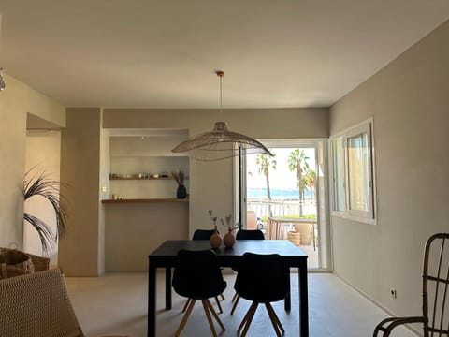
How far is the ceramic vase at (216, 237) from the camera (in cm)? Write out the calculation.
Edge pixels: (214, 226), (220, 246)
Real size ≈ 20.0 cm
Size in the image = √((220 − 214)² + (246 − 226)²) = 21 px
Focal length ≈ 310 px
Depth = focal length × real size ÷ size in the image = 310 × 20.0 ÷ 21 = 295.2 cm
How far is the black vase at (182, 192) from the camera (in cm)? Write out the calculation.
Edge pixels: (181, 184), (181, 198)
Real size ≈ 23.1 cm
Size in the image = 198 − 184 = 14 px
Depth = focal length × real size ÷ size in the image = 310 × 23.1 ÷ 14 = 511.5 cm
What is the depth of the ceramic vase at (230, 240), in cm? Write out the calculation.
Edge pixels: (229, 229), (229, 248)
Real size ≈ 18.6 cm
Size in the image = 248 − 229 = 19 px
Depth = focal length × real size ÷ size in the image = 310 × 18.6 ÷ 19 = 303.5 cm
